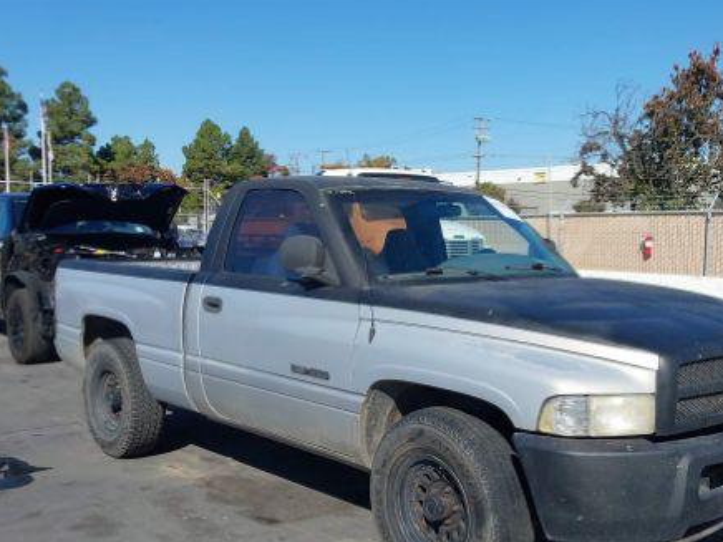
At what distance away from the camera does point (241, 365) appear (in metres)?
4.72

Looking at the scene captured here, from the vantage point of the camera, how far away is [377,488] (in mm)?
3880

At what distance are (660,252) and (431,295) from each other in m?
15.0

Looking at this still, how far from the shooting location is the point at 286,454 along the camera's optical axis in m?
6.06

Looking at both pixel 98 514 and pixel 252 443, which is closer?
pixel 98 514

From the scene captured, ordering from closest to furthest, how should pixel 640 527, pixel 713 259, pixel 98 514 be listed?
pixel 640 527 → pixel 98 514 → pixel 713 259

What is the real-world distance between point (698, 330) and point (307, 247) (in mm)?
1828

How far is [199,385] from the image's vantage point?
5.08 meters

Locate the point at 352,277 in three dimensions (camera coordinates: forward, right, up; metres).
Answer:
(4.14, -0.04, -0.03)

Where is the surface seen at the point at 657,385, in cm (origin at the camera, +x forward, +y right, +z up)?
(312, 111, -43)

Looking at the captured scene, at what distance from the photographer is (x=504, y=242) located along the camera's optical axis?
15.9 feet

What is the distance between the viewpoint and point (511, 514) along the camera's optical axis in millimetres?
3339

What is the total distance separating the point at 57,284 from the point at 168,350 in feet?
6.30

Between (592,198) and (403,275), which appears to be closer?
(403,275)

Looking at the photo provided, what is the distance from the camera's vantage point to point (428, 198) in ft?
15.9

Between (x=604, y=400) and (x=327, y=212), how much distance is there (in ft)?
6.02

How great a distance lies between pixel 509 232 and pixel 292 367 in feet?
5.08

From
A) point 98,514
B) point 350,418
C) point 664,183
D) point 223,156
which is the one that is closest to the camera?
point 350,418

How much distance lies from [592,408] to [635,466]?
262 mm

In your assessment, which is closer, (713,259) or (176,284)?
(176,284)

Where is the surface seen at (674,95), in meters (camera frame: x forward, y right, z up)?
(29.73, 11.02, 6.21)

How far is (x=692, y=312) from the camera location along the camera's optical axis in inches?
146

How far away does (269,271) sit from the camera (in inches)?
187
